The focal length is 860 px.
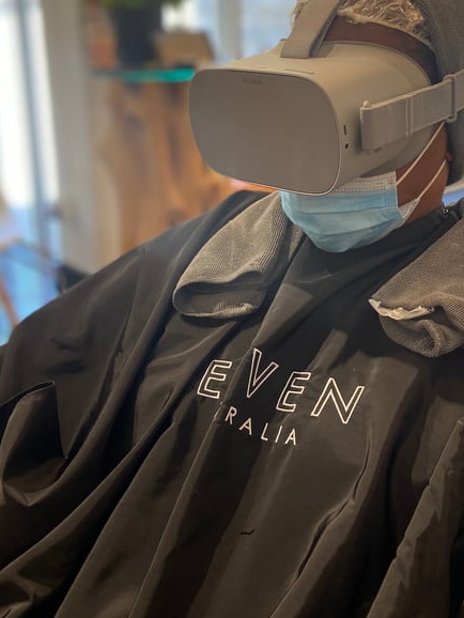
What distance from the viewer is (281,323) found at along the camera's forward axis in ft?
3.49

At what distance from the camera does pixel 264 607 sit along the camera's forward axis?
965mm

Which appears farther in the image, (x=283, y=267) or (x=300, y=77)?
(x=283, y=267)

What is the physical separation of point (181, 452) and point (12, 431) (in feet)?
0.82

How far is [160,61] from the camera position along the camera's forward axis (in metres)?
2.80

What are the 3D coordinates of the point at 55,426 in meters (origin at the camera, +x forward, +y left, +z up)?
(1.22, 0.24, -0.16)

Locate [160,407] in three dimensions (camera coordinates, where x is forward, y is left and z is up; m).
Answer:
(1.13, 0.09, -0.13)

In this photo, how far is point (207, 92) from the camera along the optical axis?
1019 millimetres

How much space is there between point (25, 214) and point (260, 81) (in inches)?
138

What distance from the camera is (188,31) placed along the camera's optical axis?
286 centimetres

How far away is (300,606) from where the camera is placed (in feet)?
2.95

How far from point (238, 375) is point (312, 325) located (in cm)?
11

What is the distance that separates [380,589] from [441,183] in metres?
0.49

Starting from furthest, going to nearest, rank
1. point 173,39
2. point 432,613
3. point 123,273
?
1. point 173,39
2. point 123,273
3. point 432,613

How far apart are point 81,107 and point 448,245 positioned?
234 centimetres

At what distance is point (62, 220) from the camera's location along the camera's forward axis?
11.5ft

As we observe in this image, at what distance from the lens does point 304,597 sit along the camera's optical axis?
903 mm

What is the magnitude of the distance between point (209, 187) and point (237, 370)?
184cm

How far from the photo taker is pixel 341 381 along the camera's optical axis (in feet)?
3.33

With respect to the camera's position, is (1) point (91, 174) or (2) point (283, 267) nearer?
(2) point (283, 267)

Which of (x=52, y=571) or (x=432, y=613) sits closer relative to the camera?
(x=432, y=613)

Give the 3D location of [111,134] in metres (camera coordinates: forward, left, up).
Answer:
(2.94, 0.41, 0.60)

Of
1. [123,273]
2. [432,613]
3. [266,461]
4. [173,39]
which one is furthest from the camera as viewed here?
[173,39]
